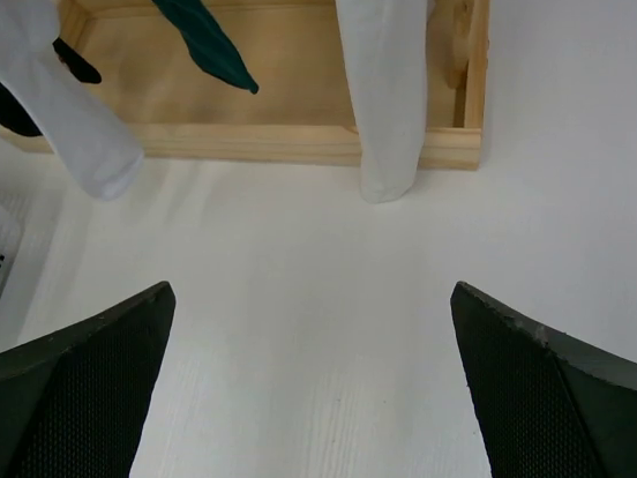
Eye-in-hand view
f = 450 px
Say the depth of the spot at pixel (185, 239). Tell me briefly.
It's roughly 489 mm from the lens.
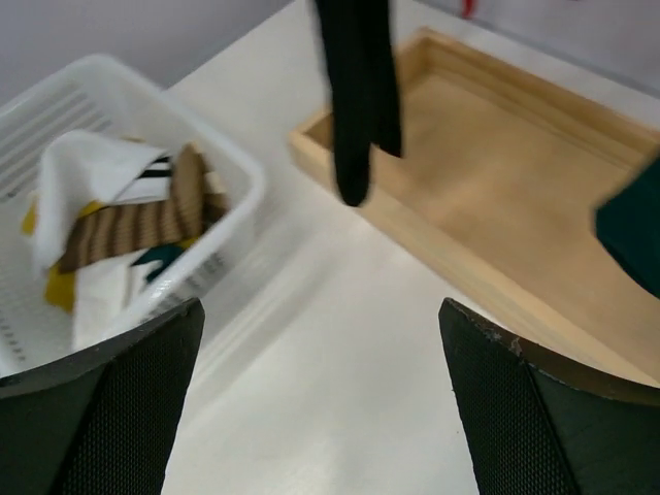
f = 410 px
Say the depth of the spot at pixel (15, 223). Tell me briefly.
It's roughly 490 mm from the lens.
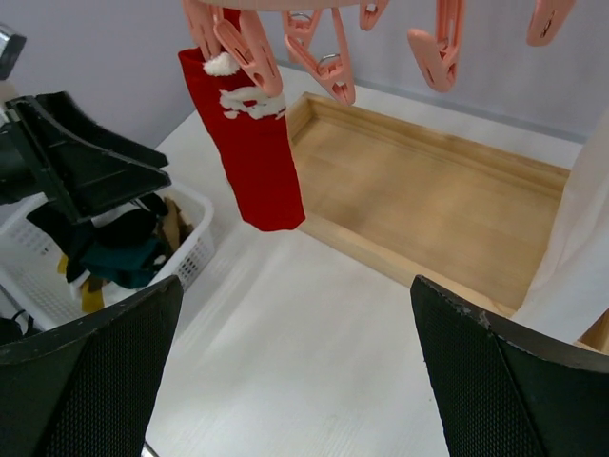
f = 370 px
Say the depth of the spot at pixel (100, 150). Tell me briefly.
It's roughly 299 mm from the lens.
